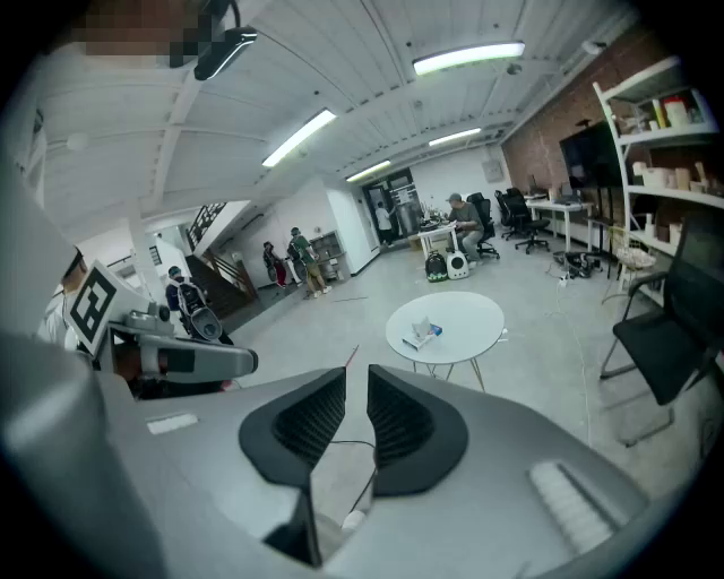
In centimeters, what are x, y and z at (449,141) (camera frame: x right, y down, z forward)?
(249.4, -398.9, 363.7)

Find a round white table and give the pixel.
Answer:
[468,321]

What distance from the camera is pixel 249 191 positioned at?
3129 millimetres

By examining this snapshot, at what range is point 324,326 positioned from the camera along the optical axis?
100.15 inches

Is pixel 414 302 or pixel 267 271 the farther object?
pixel 267 271

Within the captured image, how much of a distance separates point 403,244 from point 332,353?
15.726ft

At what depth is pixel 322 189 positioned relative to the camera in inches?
156.50

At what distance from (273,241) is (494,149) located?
7.539 meters

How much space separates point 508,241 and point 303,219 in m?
5.147

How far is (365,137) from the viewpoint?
2.923 meters

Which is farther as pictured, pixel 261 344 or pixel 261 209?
pixel 261 209

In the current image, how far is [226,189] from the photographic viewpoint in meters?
2.670

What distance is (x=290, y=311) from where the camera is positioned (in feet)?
12.111

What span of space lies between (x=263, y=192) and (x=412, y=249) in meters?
4.438

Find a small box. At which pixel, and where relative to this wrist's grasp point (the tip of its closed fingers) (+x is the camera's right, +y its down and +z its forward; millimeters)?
(423,334), offset (249, 139, 514)

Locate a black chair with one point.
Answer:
[666, 329]

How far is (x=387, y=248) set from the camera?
19.437ft

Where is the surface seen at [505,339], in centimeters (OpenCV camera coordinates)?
(125.0, 48.1, 118.2)

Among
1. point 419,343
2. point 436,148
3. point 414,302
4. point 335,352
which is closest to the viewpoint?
point 419,343

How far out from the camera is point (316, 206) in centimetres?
419.5
